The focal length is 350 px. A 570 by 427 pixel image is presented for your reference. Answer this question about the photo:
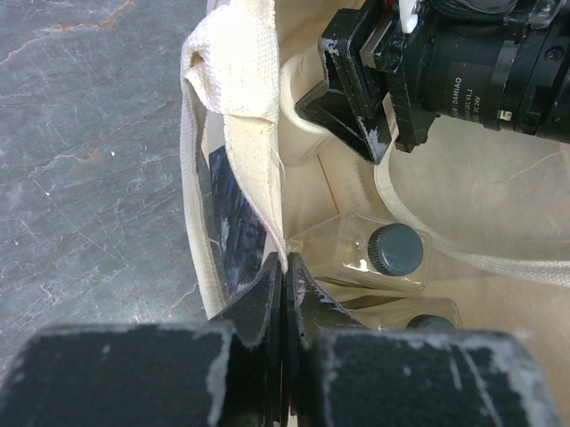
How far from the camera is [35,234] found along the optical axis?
0.333 m

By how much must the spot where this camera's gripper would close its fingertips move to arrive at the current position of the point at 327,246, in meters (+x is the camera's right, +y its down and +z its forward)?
(0.030, 0.007, 0.114)

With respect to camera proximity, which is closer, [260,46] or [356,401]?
[356,401]

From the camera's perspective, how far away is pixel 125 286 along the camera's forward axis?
0.345 meters

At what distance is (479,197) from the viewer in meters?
0.239

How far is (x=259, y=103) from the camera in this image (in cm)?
13.0

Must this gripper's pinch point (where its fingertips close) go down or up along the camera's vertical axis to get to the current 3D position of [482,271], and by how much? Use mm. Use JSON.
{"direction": "down", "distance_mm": 21}

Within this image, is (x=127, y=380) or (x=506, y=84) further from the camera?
(x=506, y=84)

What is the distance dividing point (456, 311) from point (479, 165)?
104mm

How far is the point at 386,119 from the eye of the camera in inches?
8.37

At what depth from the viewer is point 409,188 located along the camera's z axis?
29.7 cm

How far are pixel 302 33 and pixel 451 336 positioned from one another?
0.292 m

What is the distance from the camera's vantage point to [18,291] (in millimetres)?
321

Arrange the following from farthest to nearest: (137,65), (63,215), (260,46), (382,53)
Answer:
(137,65) → (63,215) → (382,53) → (260,46)

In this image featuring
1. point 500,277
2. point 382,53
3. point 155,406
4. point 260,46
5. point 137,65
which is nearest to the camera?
point 155,406

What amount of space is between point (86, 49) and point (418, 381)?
46.1 centimetres

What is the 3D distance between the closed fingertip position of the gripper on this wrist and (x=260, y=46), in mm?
84

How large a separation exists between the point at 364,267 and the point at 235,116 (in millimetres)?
153

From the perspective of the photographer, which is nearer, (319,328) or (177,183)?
(319,328)

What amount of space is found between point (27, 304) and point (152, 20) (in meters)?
0.332

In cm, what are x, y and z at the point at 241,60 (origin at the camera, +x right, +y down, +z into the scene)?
(-1.8, -5.5, 12.5)

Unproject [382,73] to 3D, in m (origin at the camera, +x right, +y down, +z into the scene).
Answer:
(0.046, -0.070, 0.174)

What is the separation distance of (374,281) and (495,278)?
0.078 metres

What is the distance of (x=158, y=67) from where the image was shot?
0.394 m

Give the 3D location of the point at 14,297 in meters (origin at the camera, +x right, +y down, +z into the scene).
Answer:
(-0.256, 0.079, 0.319)

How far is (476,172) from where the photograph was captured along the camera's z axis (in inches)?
9.44

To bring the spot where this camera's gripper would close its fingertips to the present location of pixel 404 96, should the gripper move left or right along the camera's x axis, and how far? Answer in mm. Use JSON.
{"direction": "right", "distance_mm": 58}
